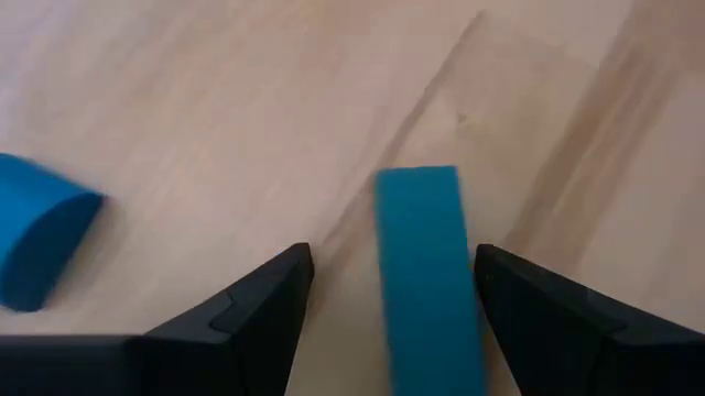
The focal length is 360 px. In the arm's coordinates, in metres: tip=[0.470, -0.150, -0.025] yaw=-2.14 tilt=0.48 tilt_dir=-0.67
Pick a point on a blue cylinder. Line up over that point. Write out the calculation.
Blue cylinder: pixel (50, 208)
Where the gripper would land: (388, 264)
Error right in the picture ≈ -0.090 m
Error up in the picture ≈ 0.015 m
Picture right, in the arm's axes = (cos(yaw), sin(yaw)) = (cos(-2.14), sin(-2.14)) = (-0.539, -0.842)
Picture up, in the arm's axes = (-sin(yaw), cos(yaw)) = (0.842, -0.539)
Move = error right × picture right + error up × picture up = -0.090 × (-0.539, -0.842) + 0.015 × (0.842, -0.539) = (0.061, 0.068) m
New position = tip + move = (0.470, -0.150) + (0.061, 0.068) = (0.531, -0.082) m
Distance to move = √(0.061² + 0.068²) = 0.091 m
Lined up before the move (within 0.02 m)? 0.091 ≥ 0.02, so no
